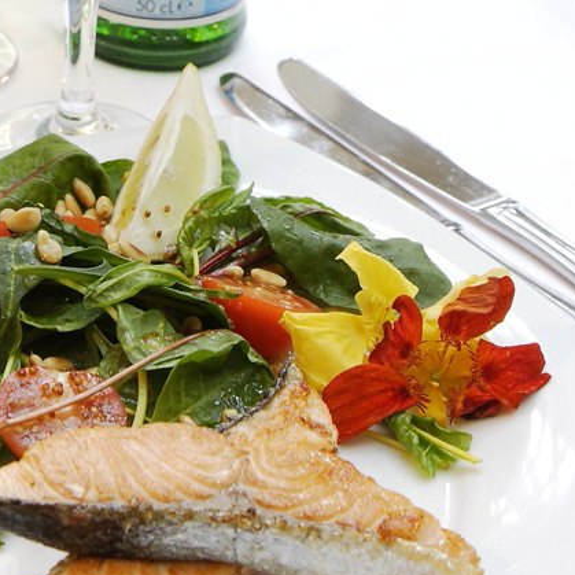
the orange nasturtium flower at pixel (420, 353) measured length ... 0.071 meters.
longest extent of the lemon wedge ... 0.063 meters.
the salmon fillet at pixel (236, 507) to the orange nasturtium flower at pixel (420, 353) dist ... 0.104 meters.
